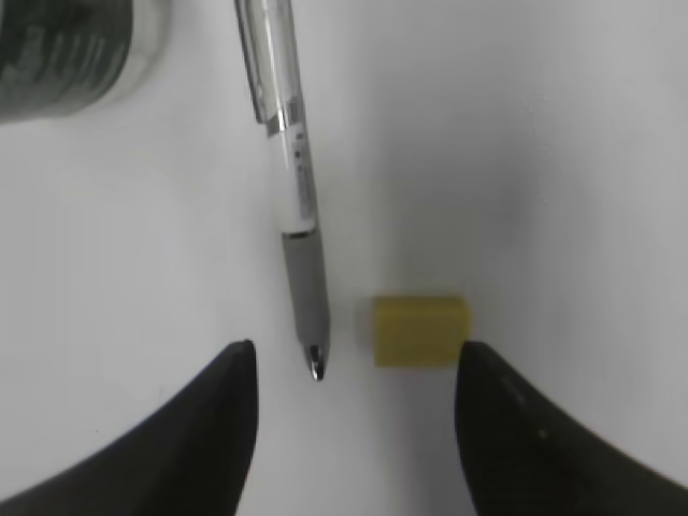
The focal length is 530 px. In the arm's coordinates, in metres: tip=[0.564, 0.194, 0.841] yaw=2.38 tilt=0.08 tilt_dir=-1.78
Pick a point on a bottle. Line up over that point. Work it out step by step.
Bottle: at (75, 56)
Spot straight below the gripper: (359, 277)
Gap right in the picture ≈ -0.061 m
Gap up in the picture ≈ 0.069 m
Picture right, in the arm's axes = (cos(yaw), sin(yaw)) = (cos(2.38), sin(2.38)) = (-0.724, 0.690)
Picture up, in the arm's axes = (-sin(yaw), cos(yaw)) = (-0.690, -0.724)
Move = gap right * picture right + gap up * picture up = -0.061 * (-0.724, 0.690) + 0.069 * (-0.690, -0.724) = (-0.003, -0.092) m
Target = tip + move = (0.564, 0.194) + (-0.003, -0.092) = (0.561, 0.102) m
Distance to move = sqrt((-0.003)^2 + (-0.092)^2) = 0.092 m
Lined up before the move (within 0.02 m)? 0.092 >= 0.02, so no
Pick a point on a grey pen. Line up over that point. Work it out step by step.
Grey pen: at (266, 20)
Spot straight below the gripper: (359, 277)
Gap right in the picture ≈ -0.028 m
Gap up in the picture ≈ 0.080 m
Picture right, in the arm's axes = (cos(yaw), sin(yaw)) = (cos(2.38), sin(2.38)) = (-0.724, 0.690)
Picture up, in the arm's axes = (-sin(yaw), cos(yaw)) = (-0.690, -0.724)
Move = gap right * picture right + gap up * picture up = -0.028 * (-0.724, 0.690) + 0.080 * (-0.690, -0.724) = (-0.035, -0.077) m
Target = tip + move = (0.564, 0.194) + (-0.035, -0.077) = (0.529, 0.117) m
Distance to move = sqrt((-0.035)^2 + (-0.077)^2) = 0.085 m
Lined up before the move (within 0.02 m)? 0.085 >= 0.02, so no
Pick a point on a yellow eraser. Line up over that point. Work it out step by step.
Yellow eraser: at (421, 332)
Spot straight below the gripper: (359, 277)
Gap right in the picture ≈ 0.022 m
Gap up in the picture ≈ -0.015 m
Picture right, in the arm's axes = (cos(yaw), sin(yaw)) = (cos(2.38), sin(2.38)) = (-0.724, 0.690)
Picture up, in the arm's axes = (-sin(yaw), cos(yaw)) = (-0.690, -0.724)
Move = gap right * picture right + gap up * picture up = 0.022 * (-0.724, 0.690) + (-0.015) * (-0.690, -0.724) = (-0.006, 0.026) m
Target = tip + move = (0.564, 0.194) + (-0.006, 0.026) = (0.558, 0.220) m
Distance to move = sqrt((-0.006)^2 + 0.026^2) = 0.027 m
Lined up before the move (within 0.02 m)? 0.027 >= 0.02, so no
